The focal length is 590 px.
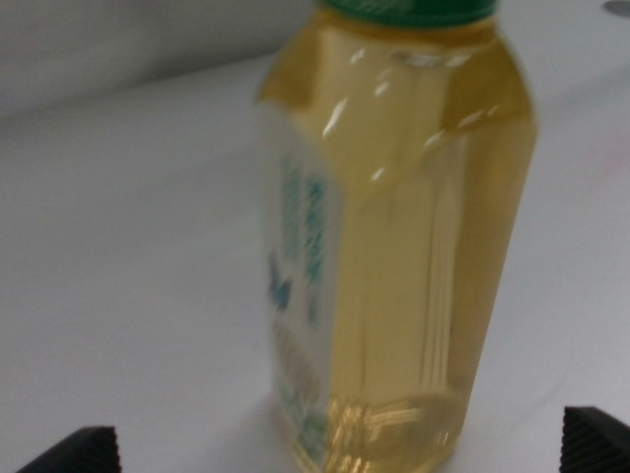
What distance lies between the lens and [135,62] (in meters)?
0.417

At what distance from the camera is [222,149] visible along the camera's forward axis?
1.109ft

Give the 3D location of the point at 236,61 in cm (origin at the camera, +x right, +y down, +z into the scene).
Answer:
(-5.9, -13.4, 46.2)

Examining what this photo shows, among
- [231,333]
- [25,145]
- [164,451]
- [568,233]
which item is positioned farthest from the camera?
[25,145]

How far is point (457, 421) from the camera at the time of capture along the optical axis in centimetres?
20.5

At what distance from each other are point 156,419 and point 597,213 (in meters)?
0.226

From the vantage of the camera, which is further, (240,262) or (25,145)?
(25,145)

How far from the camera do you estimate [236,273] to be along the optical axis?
26.2 centimetres

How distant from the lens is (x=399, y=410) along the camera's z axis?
0.680ft

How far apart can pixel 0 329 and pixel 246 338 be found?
0.322 ft

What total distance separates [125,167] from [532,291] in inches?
8.53

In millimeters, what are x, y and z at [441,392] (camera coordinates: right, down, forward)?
(46, 56, 212)

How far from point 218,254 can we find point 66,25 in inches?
8.33

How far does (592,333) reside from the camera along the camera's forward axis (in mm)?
231

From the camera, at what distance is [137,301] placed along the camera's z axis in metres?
0.252

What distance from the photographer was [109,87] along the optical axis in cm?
41.3

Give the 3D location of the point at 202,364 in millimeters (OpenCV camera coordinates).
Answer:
(-42, 48, 227)

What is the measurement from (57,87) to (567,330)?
335 millimetres

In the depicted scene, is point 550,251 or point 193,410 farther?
point 550,251

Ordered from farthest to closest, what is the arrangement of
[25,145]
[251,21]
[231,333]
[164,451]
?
[251,21], [25,145], [231,333], [164,451]

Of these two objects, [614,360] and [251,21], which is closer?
[614,360]

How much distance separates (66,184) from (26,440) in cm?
14.6

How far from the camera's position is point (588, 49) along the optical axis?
1.509 feet
